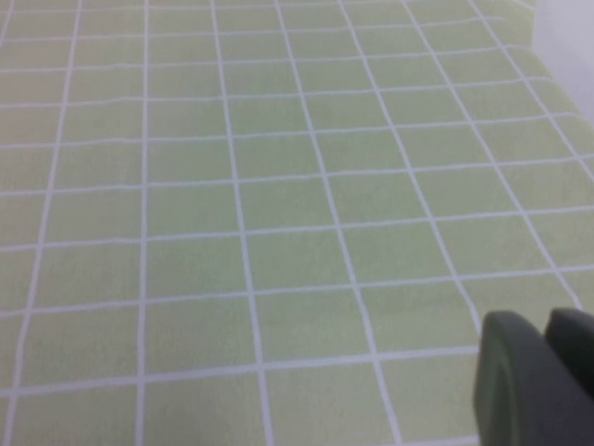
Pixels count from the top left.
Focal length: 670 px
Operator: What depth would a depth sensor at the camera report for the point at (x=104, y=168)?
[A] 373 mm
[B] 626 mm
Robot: A
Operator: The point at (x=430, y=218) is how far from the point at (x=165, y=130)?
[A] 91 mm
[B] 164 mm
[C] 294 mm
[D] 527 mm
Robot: B
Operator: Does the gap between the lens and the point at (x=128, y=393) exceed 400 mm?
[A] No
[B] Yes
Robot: A
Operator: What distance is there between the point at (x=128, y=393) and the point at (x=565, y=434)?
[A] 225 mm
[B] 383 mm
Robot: A
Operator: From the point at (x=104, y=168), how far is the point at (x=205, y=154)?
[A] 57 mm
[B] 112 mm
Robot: A
